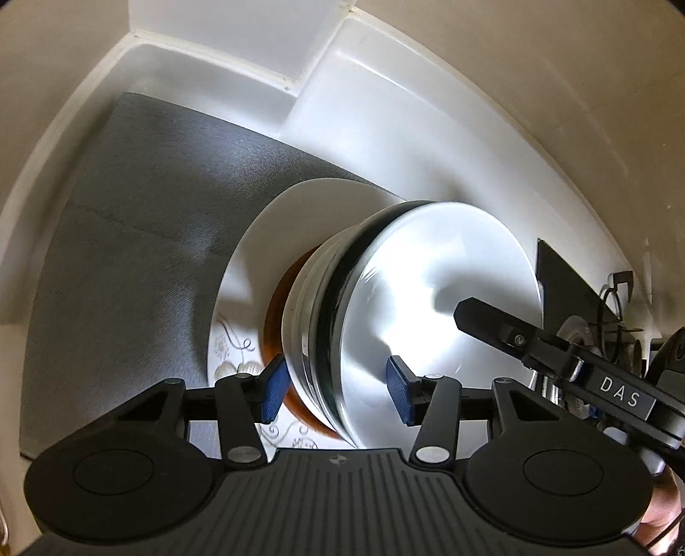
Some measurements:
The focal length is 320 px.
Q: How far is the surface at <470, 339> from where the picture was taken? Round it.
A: 18 centimetres
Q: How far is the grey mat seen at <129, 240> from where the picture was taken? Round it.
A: 18 centimetres
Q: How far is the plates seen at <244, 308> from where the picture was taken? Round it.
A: 19 centimetres
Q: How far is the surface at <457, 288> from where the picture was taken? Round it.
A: 17 centimetres
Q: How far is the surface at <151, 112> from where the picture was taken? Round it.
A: 18 centimetres
